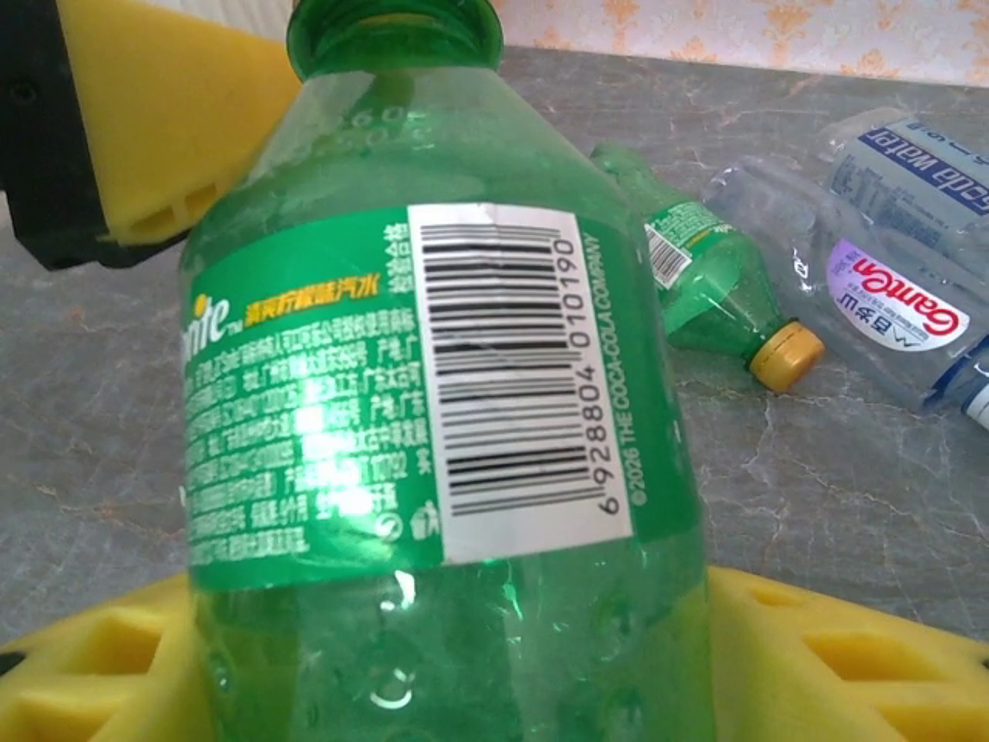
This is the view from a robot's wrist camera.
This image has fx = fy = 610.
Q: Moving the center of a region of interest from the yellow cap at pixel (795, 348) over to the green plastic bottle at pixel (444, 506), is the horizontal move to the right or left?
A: left
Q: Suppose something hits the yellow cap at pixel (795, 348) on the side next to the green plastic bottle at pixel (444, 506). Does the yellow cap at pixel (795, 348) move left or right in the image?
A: right
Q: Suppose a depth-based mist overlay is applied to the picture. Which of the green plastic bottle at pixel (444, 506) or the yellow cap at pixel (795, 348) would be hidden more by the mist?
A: the yellow cap
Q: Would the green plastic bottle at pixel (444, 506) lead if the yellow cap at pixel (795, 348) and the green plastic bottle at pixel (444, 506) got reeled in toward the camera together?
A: yes
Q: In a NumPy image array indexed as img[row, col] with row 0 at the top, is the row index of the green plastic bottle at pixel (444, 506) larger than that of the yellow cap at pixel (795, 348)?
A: yes
